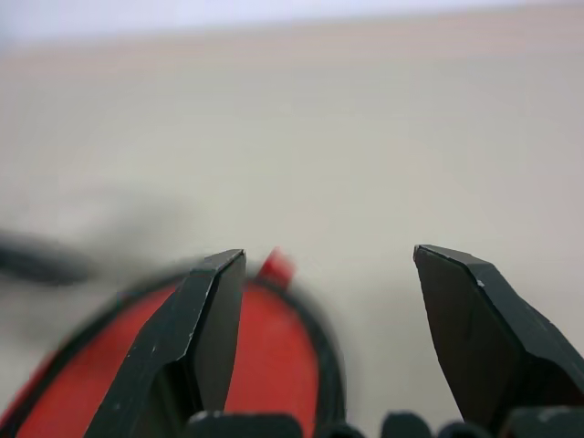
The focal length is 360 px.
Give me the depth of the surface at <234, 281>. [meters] 0.087 meters
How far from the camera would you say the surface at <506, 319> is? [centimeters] 6.4 centimeters
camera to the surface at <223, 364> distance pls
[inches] 3.0 inches
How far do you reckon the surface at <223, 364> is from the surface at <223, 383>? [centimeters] 0.4 centimeters
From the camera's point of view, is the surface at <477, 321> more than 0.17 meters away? no
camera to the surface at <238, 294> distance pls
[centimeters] 9.1 centimeters
